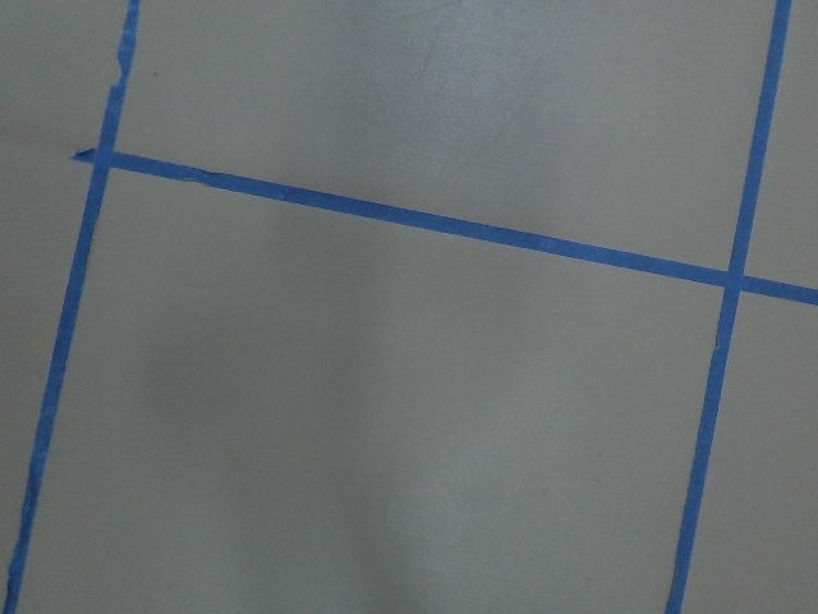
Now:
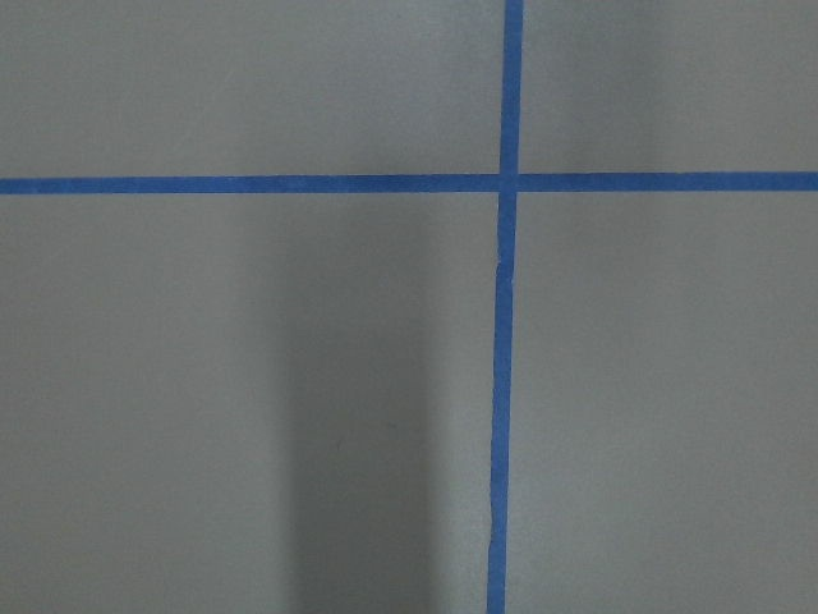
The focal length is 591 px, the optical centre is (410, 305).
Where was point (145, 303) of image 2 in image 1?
[376, 327]
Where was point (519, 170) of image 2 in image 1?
[745, 272]
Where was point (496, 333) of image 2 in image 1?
[703, 409]
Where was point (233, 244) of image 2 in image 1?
[476, 287]
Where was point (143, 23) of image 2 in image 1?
[426, 65]
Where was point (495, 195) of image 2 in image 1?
[721, 289]
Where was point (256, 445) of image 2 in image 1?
[463, 480]
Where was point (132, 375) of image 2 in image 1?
[349, 394]
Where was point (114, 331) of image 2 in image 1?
[338, 349]
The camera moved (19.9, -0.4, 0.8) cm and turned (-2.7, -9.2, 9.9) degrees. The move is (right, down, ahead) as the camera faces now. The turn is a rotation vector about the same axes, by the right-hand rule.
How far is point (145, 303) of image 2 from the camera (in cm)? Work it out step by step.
Same point in image 1: (376, 327)
Lens distortion: small
With the camera's turn undone = (376, 327) rotated by (2.7, 9.2, -9.9) degrees = (473, 297)
Disparity in x = 473 - 145 = 328 px
Pixels from centre = 473 - 410 = 63 px
Depth = (focal length * move right - pixels from centre * move ahead) / disparity = (591 * 19.9 - 63 * 0.8) / 328 = (11760.9 - 50.4) / 328 = 11710.5 / 328 = 35.7 cm
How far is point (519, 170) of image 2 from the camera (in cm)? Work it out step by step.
Same point in image 1: (745, 272)
Lens distortion: small
With the camera's turn undone = (745, 272) rotated by (2.7, 9.2, -9.9) degrees = (871, 166)
Disparity in x = 871 - 519 = 352 px
Pixels from centre = 871 - 410 = 461 px
Depth = (focal length * move right - pixels from centre * move ahead) / disparity = (591 * 19.9 - 461 * 0.8) / 352 = (11760.9 - 368.8) / 352 = 11392.1 / 352 = 32.4 cm
